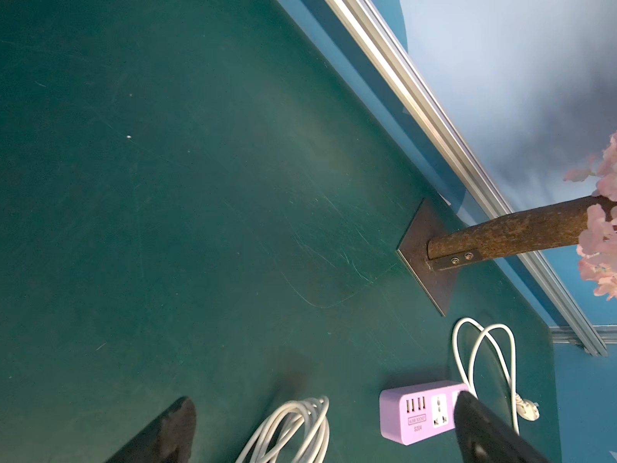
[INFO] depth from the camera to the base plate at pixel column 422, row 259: 40.2 cm
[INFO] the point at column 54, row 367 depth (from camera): 16.7 cm
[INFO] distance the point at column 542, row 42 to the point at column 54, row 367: 53.9 cm
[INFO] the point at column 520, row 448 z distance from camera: 5.9 cm
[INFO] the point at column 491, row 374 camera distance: 44.0 cm
